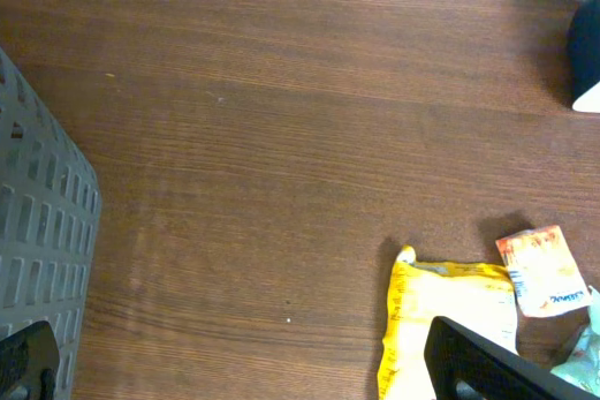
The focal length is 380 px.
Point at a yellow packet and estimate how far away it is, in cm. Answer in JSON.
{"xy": [462, 292], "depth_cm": 34.3}
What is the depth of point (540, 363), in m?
0.351
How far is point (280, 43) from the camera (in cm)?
42.3
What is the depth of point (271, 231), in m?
0.380
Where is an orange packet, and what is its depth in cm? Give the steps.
Pixel: (551, 289)
Opposite edges: (529, 231), (559, 314)
Size in pixels = √((559 - 529)² + (314 - 231)²) = 88 px
True size ≈ 7.8 cm
Distance from the camera = focal length × true size / size in pixels = 380 × 7.8 / 88 = 33.7 cm
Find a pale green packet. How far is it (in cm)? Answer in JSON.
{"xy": [584, 370], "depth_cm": 32.5}
